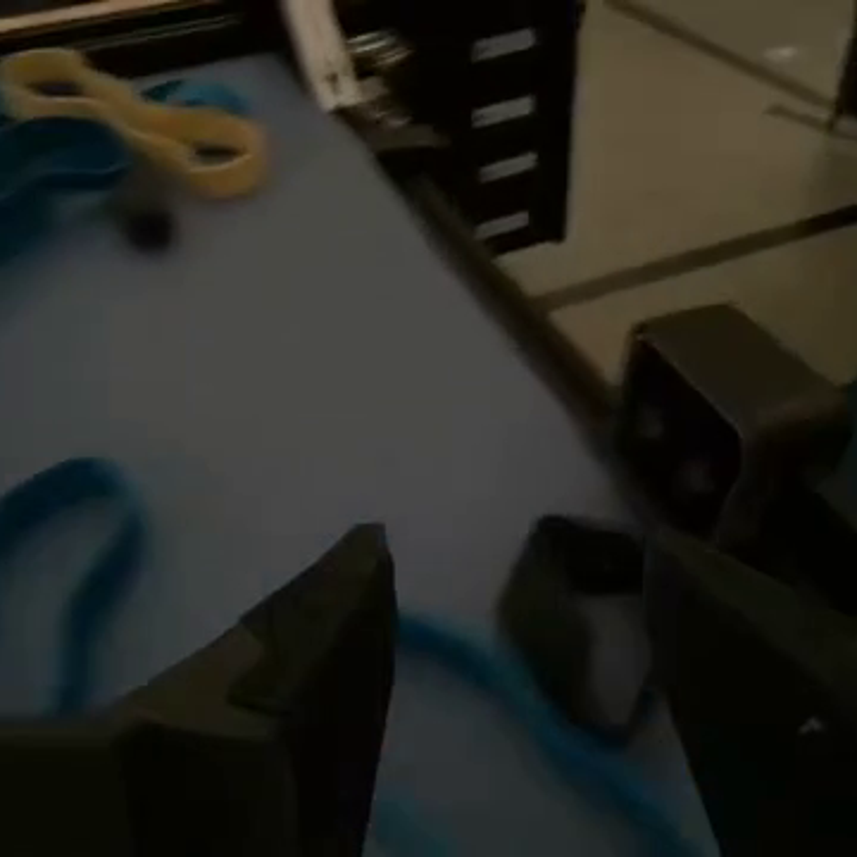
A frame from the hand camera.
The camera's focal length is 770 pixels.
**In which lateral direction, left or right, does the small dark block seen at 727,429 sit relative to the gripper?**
right

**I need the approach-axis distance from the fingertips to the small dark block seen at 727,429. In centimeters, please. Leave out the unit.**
5.6

